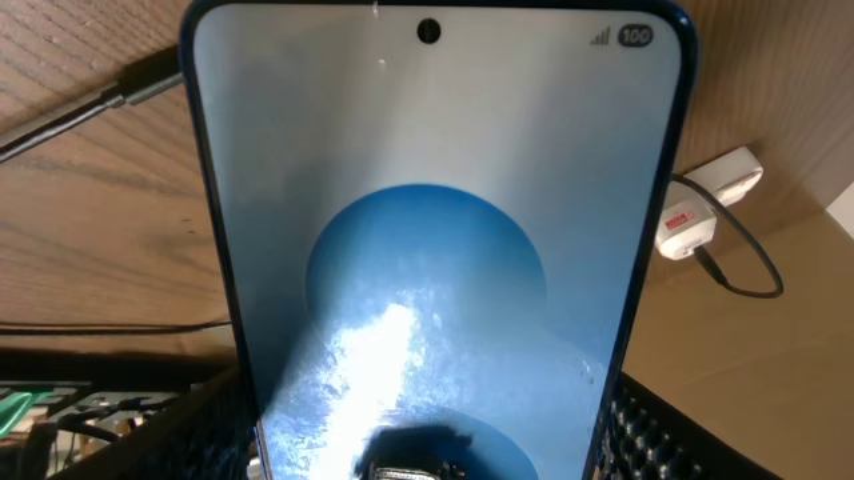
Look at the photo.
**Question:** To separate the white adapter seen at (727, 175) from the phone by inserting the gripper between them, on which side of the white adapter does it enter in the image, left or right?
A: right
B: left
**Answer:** B: left

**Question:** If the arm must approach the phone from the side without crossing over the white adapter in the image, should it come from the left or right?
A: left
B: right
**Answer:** A: left

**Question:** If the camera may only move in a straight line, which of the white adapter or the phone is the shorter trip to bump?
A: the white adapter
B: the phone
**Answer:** B: the phone

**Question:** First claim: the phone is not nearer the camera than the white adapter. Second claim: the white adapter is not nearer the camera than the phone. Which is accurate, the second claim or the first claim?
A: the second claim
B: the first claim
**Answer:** A: the second claim

